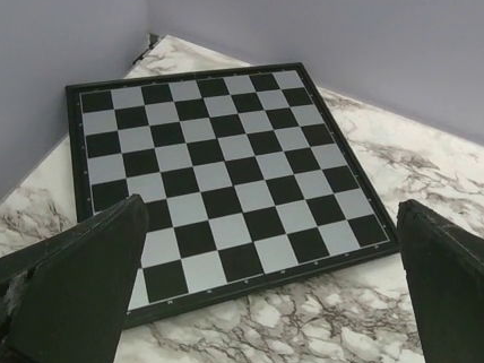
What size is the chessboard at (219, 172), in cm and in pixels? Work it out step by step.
Actual size ≈ 31.4 cm
Edge pixels: (78, 213), (343, 138)
Apparent size = √((343 - 78)² + (213 - 138)²) = 275 px
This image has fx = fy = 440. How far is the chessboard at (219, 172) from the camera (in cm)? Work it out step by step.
Distance from the camera = focal length × actual size / apparent size = 440 × 31.4 / 275 = 50.2 cm
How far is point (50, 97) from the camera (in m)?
0.519
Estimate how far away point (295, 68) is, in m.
0.641
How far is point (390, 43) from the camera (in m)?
0.582
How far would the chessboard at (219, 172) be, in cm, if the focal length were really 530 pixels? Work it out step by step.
Distance from the camera = focal length × actual size / apparent size = 530 × 31.4 / 275 = 60.5 cm
